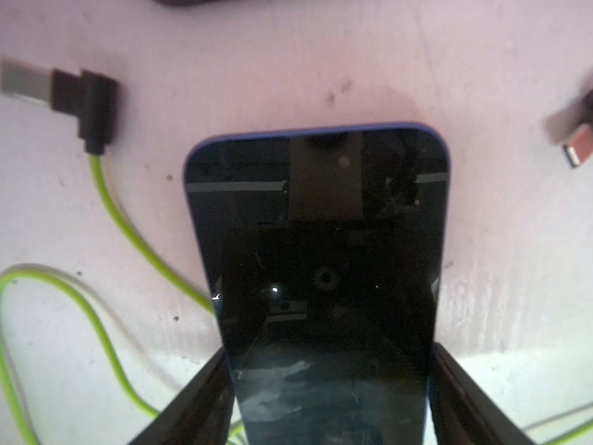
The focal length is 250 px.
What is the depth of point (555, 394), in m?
0.105
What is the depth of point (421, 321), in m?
0.080
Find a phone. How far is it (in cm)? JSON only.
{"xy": [317, 209], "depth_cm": 6.9}
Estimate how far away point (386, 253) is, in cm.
7.3
